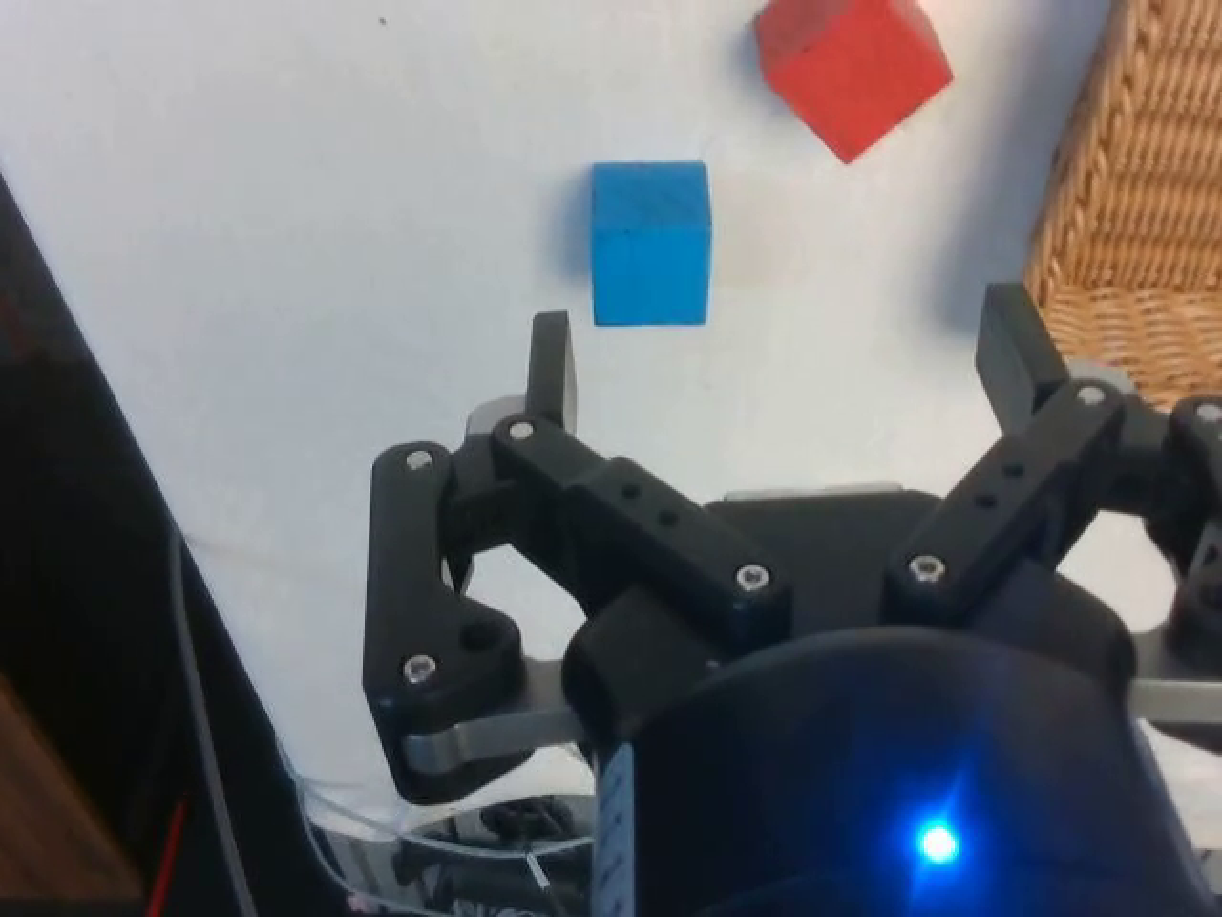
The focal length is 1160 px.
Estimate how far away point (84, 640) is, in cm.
126.5
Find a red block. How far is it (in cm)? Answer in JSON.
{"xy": [854, 65], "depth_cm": 41.3}
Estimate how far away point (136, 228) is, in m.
0.52
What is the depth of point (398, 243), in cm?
52.6
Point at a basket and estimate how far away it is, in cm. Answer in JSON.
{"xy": [1146, 191], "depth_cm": 48.8}
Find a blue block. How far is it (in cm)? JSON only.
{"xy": [650, 241], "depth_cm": 46.6}
